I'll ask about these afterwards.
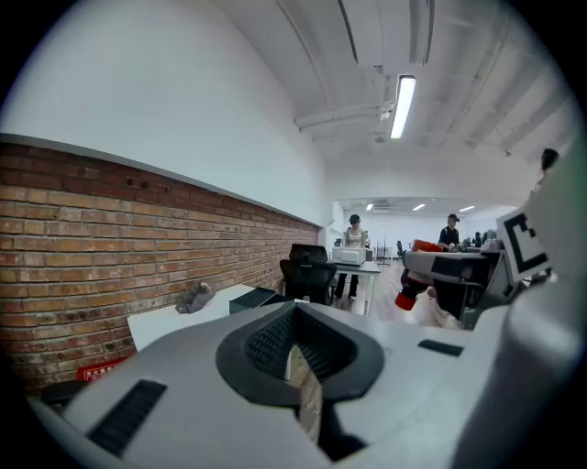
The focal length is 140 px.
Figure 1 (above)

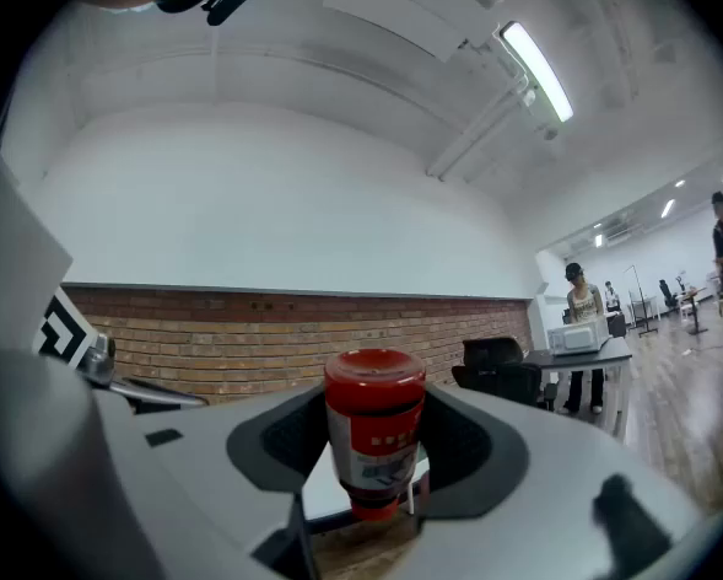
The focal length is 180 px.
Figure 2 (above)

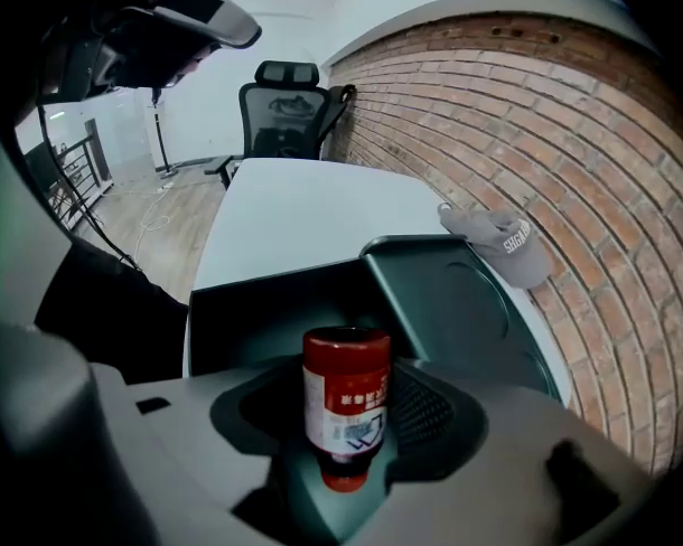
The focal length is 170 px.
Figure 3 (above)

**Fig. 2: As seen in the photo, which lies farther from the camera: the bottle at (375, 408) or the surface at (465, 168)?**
It would be the surface at (465, 168).

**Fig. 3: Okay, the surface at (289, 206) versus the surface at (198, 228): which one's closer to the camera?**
The nearer one is the surface at (289, 206).

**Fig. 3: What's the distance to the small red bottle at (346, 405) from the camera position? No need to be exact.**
Approximately 0.06 m.

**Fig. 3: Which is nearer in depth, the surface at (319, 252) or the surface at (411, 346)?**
The surface at (411, 346) sits closer.

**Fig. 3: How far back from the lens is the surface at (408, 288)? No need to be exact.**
Somewhere near 0.11 m.

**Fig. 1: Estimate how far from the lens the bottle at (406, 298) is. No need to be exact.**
0.15 m.

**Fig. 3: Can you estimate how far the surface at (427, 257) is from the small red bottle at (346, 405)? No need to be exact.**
I'd say 0.13 m.

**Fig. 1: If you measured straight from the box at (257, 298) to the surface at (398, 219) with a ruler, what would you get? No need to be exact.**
I'd say 6.28 m.

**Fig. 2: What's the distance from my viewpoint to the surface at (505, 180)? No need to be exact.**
Looks like 2.05 m.

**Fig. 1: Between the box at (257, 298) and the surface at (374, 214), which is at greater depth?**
It would be the surface at (374, 214).

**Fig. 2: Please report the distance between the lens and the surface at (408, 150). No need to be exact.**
About 1.72 m.

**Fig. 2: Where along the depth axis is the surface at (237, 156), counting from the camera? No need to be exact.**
Around 0.92 m.

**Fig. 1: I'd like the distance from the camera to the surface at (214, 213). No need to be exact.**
Somewhere near 0.85 m.

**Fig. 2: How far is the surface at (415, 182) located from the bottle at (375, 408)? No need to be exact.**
Straight line: 1.90 m.

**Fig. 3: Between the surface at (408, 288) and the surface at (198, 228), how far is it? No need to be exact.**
Approximately 1.67 m.

